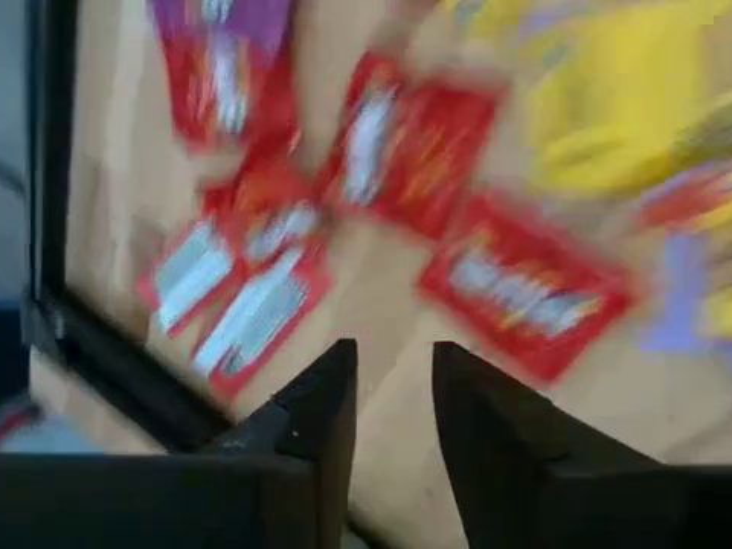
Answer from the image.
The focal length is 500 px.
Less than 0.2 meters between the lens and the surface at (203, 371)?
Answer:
No.
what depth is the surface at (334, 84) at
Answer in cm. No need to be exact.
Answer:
23
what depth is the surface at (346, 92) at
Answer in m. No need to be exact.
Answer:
0.23
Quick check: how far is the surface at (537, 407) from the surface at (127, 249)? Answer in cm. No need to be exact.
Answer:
35
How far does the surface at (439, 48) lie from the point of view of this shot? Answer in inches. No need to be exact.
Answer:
8
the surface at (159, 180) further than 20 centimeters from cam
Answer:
Yes.
